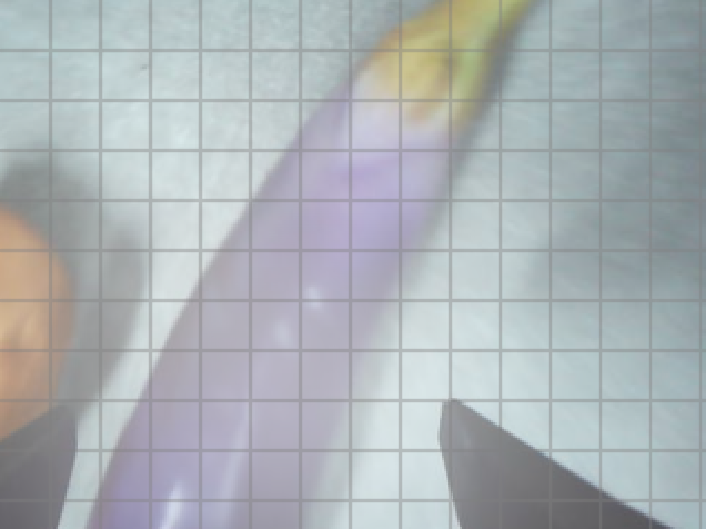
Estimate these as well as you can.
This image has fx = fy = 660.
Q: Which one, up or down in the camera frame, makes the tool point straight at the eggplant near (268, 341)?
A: Up.
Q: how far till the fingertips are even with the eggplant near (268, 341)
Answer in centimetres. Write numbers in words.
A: One centimetre.
